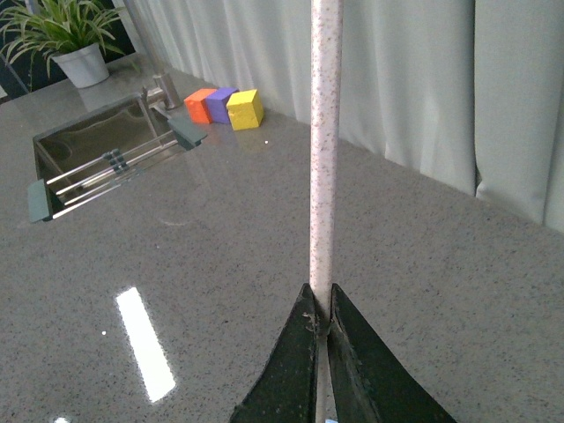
Does the surface at <217, 265> appear closer to the camera than the surface at <384, 159> in this picture? Answer: yes
Judging from the image, how far is the point at <323, 132> from the surface at <278, 142> (centimeters)? Leave out the unit. Answer: 63.6
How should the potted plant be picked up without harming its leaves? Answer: Upright, by its pot
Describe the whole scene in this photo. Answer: A dark grey, speckled countertop fills most of the view, with a sink and a metal rack across it at the left. Three coloured blocks and a potted plant with long green leaves sit toward the back, and pale curtain-like folds hang along the far edge. In the foreground, dark gripper fingers meet at a long, pale, upright stick.
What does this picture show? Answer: It shows a dark gripper at a pale upright stick above a grey countertop with a sink, coloured blocks and a potted plant.
ok so the point at <323, 132> and the surface at <70, 236>, which one is further away from the camera in this shot Answer: surface at <70, 236>
Which is nearer to the camera, would you say: the surface at <278, 142> or the surface at <230, 79>? Answer: surface at <278, 142>
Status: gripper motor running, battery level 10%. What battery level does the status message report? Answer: 10%
